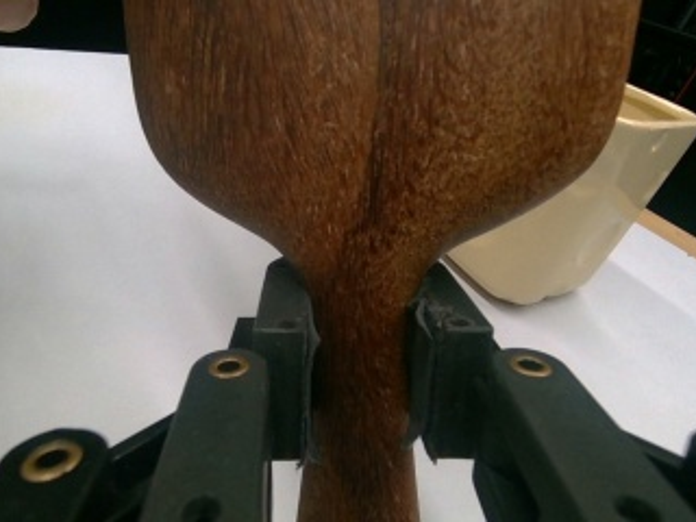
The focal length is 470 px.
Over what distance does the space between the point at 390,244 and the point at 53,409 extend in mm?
143

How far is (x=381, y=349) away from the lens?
83mm

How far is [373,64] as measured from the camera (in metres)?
0.079

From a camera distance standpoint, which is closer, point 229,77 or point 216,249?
point 229,77

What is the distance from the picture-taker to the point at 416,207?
83 millimetres

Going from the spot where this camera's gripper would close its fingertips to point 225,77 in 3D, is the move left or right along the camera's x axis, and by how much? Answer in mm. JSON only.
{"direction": "left", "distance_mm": 21}

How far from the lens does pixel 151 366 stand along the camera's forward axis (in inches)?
7.09

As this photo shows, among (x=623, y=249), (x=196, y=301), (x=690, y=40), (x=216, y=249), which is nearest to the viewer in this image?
(x=196, y=301)

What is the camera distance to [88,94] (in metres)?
0.344

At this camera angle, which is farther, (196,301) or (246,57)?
(196,301)

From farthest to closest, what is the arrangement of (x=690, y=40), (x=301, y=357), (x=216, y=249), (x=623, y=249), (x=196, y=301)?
1. (x=690, y=40)
2. (x=623, y=249)
3. (x=216, y=249)
4. (x=196, y=301)
5. (x=301, y=357)

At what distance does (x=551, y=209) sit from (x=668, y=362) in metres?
0.117

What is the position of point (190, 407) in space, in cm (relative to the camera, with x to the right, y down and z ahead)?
(-2.0, 1.9, 5.9)

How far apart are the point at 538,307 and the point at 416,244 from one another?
21.5 cm

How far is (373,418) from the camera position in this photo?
0.270 feet

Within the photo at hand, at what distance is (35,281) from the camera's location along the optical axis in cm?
19.8

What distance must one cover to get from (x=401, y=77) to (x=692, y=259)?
0.389 meters

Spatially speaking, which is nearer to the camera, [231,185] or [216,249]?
[231,185]

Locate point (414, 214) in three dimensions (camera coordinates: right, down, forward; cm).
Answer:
(1.1, -0.8, 8.3)

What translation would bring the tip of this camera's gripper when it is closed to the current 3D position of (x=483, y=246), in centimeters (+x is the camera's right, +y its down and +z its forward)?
(7.1, -1.4, 14.5)

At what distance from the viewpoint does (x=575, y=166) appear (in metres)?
0.085

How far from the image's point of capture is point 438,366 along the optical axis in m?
0.075

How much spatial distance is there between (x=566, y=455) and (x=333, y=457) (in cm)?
4.1

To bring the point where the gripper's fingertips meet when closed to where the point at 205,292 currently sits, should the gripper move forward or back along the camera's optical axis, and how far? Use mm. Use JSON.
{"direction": "forward", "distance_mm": 106}

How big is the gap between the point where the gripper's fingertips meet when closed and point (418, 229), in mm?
34

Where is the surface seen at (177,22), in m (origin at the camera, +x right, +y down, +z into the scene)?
(-0.028, -0.040, 0.076)

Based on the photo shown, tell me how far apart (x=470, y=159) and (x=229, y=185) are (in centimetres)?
4.2
